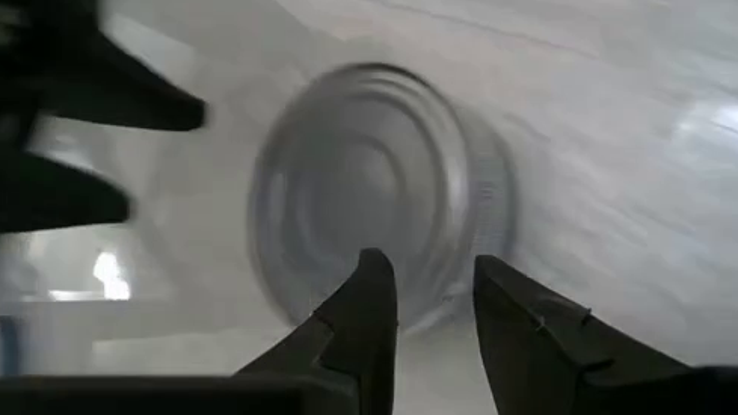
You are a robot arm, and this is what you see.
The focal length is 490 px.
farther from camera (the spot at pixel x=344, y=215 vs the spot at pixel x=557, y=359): spot at pixel x=344, y=215
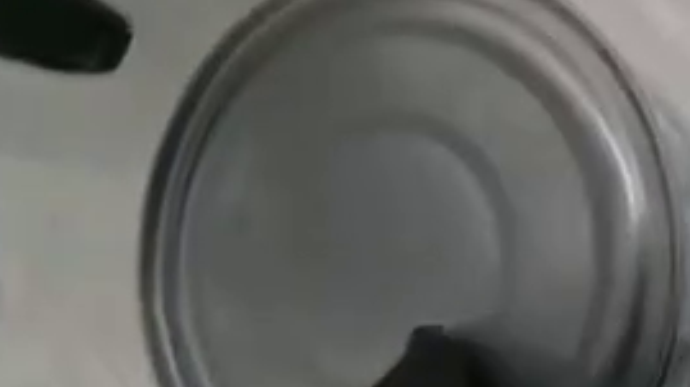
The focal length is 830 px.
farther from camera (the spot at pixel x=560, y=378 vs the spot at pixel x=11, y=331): spot at pixel x=11, y=331
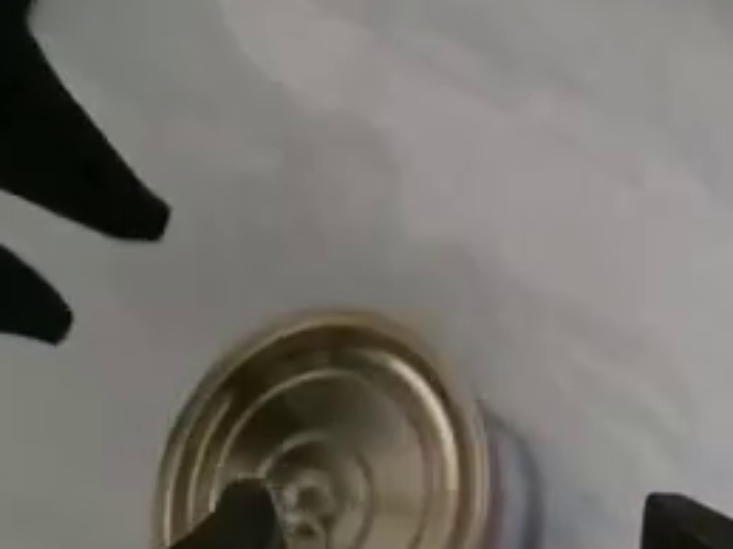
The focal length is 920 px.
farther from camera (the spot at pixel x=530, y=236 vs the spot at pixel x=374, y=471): spot at pixel x=530, y=236
